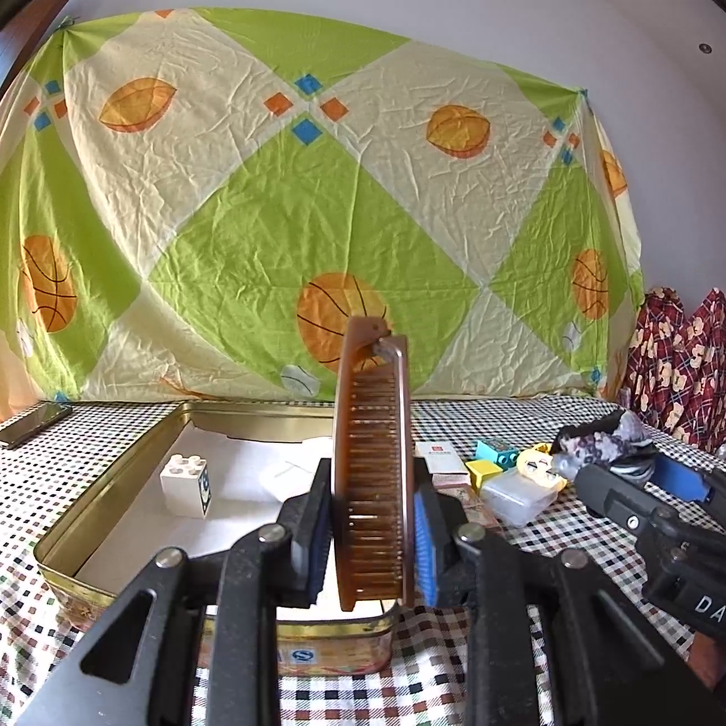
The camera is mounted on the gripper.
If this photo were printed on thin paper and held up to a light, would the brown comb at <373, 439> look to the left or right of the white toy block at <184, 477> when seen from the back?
Left.
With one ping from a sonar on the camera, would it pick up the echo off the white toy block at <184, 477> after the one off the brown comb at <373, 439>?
Yes.
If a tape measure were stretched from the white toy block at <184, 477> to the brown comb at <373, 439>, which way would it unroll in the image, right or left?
Right.
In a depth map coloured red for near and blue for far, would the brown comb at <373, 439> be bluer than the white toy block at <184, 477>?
No.
